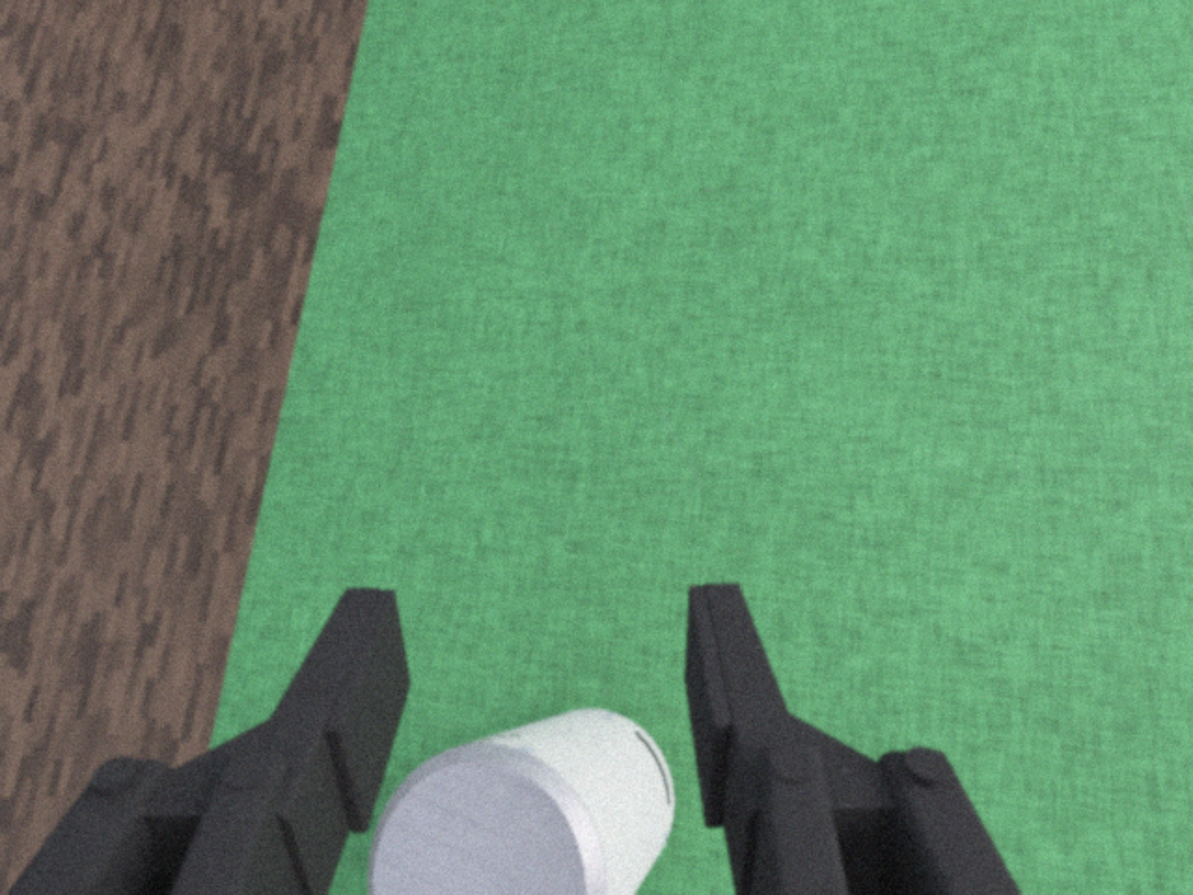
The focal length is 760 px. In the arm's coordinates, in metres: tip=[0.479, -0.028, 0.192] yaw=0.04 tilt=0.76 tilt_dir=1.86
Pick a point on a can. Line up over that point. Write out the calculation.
Can: at (528, 813)
Where the gripper would land if it went straight down: (693, 639)
Offset right in the picture: about -0.029 m
Offset up in the picture: about -0.043 m
Picture right, in the arm's axes = (cos(yaw), sin(yaw)) = (cos(0.04), sin(0.04)) = (0.999, 0.040)
Picture up, in the arm's axes = (-sin(yaw), cos(yaw)) = (-0.040, 0.999)
Move = offset right * picture right + offset up * picture up = -0.029 * (0.999, 0.040) + (-0.043) * (-0.040, 0.999) = (-0.027, -0.044) m
Goal = tip + move = (0.479, -0.028) + (-0.027, -0.044) = (0.452, -0.072) m
Length of the move = sqrt((-0.027)^2 + (-0.044)^2) = 0.052 m
Lined up to begin with (within 0.02 m)? 0.052 >= 0.02, so no
